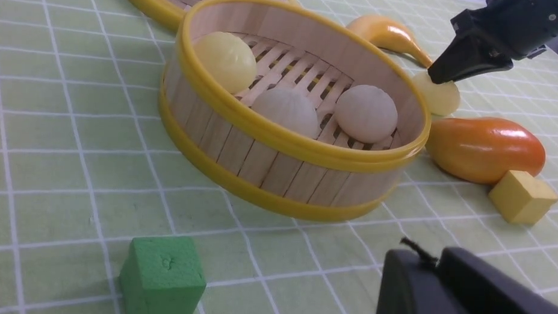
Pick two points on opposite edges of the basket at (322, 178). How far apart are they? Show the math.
Real span: about 18.7 cm
Opposite edges: (174, 53), (403, 168)
Span in pixels = sqrt((403 - 174)^2 + (168 - 53)^2) = 256 px
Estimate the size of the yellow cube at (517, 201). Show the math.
Real span: about 4.7 cm
Opposite edges: (504, 217), (538, 179)
Span in pixels = sqrt((538 - 504)^2 + (217 - 179)^2) = 51 px
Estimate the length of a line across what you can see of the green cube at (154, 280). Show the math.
Real span: about 4.7 cm
Opposite edges: (120, 284), (204, 276)
Span in pixels = sqrt((204 - 120)^2 + (284 - 276)^2) = 84 px
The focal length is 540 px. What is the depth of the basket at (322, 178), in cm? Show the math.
Depth = focal length * real span / span in pixels = 540 * 18.7 / 256 = 39.4 cm
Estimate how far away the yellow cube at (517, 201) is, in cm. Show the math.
Depth = focal length * real span / span in pixels = 540 * 4.7 / 51 = 49.8 cm
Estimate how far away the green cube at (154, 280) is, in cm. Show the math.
Depth = focal length * real span / span in pixels = 540 * 4.7 / 84 = 30.2 cm
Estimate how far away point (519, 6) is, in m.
0.49
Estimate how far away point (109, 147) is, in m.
0.38
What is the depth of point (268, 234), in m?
0.37
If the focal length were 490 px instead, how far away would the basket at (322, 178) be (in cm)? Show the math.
Depth = focal length * real span / span in pixels = 490 * 18.7 / 256 = 35.8 cm
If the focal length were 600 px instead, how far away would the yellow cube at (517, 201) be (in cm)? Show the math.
Depth = focal length * real span / span in pixels = 600 * 4.7 / 51 = 55.3 cm
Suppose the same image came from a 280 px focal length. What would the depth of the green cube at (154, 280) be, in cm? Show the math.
Depth = focal length * real span / span in pixels = 280 * 4.7 / 84 = 15.7 cm
